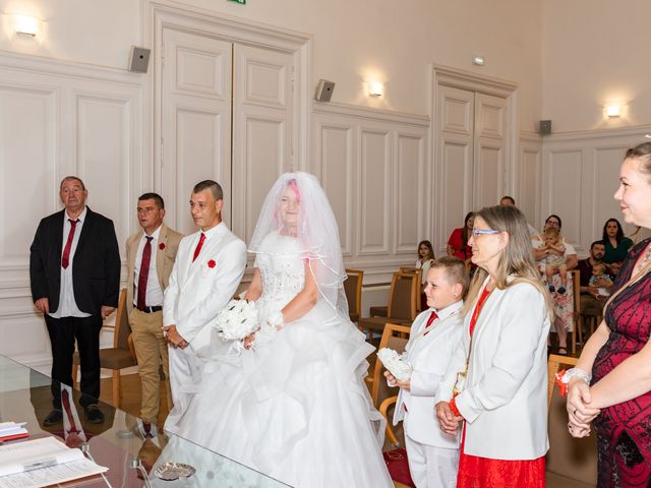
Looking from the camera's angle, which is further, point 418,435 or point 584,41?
point 584,41

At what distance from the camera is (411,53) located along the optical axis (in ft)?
29.5

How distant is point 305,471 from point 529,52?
9.19 meters

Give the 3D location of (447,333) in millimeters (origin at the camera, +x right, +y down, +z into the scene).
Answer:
(539, 399, 3107)

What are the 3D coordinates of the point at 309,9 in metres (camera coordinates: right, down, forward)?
(-0.18, -2.61, 7.81)

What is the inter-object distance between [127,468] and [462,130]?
27.9ft

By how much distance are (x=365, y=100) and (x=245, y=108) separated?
1.76 metres

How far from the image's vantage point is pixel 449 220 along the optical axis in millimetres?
9781

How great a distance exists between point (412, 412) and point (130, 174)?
4259 millimetres

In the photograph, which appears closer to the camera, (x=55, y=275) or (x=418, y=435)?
(x=418, y=435)

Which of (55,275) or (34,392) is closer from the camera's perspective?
(34,392)

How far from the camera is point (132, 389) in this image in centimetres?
618

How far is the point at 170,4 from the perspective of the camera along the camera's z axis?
21.6ft

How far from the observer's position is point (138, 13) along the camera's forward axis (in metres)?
6.44

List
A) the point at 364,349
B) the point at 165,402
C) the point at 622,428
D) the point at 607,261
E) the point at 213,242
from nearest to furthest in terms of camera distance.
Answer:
the point at 622,428 < the point at 364,349 < the point at 213,242 < the point at 165,402 < the point at 607,261

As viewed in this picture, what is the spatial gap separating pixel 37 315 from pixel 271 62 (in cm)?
356

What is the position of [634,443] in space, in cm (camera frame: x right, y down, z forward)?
(89, 57, 201)

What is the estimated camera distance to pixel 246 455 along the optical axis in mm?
3342

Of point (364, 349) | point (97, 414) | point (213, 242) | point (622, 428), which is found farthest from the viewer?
point (213, 242)

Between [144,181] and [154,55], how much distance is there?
3.90 feet

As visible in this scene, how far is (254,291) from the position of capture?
3.93 metres

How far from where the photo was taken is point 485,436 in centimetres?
260

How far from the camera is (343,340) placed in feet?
11.8
